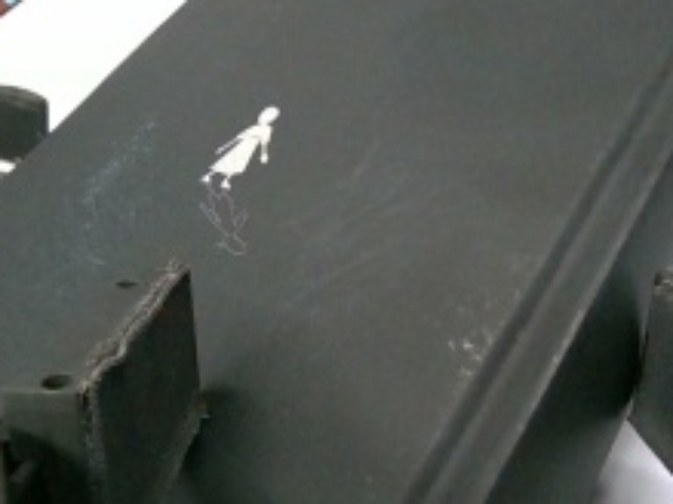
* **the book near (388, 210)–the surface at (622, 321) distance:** 38 mm
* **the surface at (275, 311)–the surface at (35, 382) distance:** 40 mm
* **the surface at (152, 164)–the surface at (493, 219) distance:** 83 mm
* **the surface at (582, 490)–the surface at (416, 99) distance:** 73 mm
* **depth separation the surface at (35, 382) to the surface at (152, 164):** 81 mm
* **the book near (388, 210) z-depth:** 105 mm
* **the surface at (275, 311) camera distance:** 100 mm
